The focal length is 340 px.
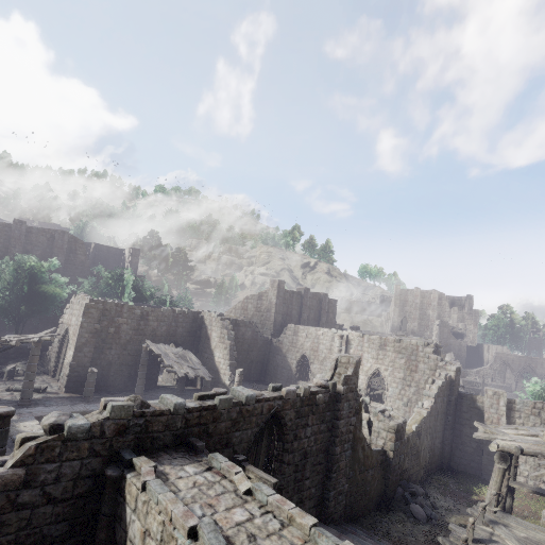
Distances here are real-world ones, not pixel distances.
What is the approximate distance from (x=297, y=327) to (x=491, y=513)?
24583 millimetres

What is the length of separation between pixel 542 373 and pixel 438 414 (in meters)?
53.8

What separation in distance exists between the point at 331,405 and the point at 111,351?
19732 mm

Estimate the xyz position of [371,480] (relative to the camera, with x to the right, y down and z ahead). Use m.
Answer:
(4.94, 10.48, 16.23)

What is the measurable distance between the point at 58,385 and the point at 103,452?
70.4ft

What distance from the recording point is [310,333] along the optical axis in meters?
34.9

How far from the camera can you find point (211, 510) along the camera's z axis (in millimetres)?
6174

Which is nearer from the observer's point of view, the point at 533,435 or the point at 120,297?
the point at 533,435

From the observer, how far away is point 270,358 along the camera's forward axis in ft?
125

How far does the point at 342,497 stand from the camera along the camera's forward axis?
46.0 ft

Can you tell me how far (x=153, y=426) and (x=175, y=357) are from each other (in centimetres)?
1786

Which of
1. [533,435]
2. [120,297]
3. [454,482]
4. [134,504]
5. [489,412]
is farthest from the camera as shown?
[120,297]

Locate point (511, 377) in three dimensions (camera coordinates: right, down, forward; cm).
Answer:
(4561, 2040, 6222)

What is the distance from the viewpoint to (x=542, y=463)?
33.3 feet

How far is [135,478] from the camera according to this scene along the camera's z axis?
7.03 metres

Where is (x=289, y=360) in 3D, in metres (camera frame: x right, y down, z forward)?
(1.87, 9.75, 36.17)

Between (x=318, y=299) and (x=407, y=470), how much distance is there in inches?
1098

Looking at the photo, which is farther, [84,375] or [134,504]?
[84,375]

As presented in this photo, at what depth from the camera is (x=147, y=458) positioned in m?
7.58

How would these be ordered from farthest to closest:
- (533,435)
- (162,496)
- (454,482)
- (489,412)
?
(489,412)
(454,482)
(533,435)
(162,496)

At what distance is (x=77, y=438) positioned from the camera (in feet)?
23.8

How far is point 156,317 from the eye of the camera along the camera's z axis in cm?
2948

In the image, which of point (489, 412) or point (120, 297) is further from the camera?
point (120, 297)
